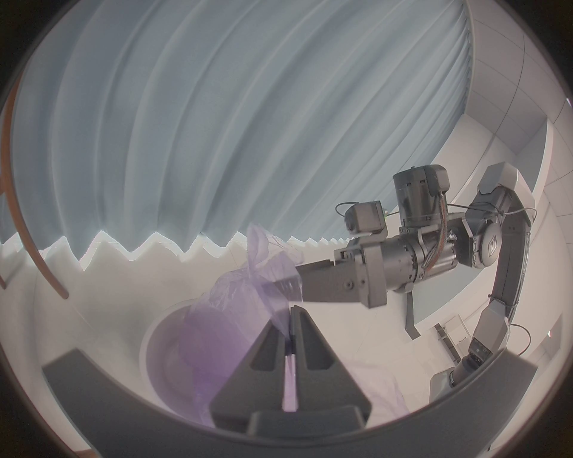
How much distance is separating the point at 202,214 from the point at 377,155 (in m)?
0.985

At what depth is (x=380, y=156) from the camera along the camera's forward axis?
820 millimetres

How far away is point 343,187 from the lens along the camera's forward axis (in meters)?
0.872

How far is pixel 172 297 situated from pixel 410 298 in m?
2.301

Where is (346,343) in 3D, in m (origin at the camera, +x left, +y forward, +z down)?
(-0.301, 0.637, 0.573)

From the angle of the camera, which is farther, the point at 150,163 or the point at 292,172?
the point at 292,172

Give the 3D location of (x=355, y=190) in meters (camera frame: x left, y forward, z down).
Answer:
(-0.464, 0.971, -0.264)

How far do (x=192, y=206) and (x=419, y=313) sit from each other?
6.205 ft

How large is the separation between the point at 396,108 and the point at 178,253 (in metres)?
1.237

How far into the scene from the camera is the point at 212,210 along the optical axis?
0.558 meters

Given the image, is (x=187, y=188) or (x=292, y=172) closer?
(x=187, y=188)

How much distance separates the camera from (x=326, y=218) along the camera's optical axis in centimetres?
103.8

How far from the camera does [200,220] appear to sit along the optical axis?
518 mm

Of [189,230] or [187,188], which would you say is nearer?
[187,188]

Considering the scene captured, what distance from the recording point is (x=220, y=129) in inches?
12.32

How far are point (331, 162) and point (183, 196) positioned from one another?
2.107ft

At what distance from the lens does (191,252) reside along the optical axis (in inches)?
22.21

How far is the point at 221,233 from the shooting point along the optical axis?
0.601m

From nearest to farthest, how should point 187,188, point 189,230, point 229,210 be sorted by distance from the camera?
point 187,188 < point 189,230 < point 229,210

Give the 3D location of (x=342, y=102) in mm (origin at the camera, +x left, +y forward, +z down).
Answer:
(-211, 460, -483)

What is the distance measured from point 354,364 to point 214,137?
1.039 metres

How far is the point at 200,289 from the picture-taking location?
0.482 meters

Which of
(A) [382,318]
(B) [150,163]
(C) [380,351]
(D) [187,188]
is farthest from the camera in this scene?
(A) [382,318]
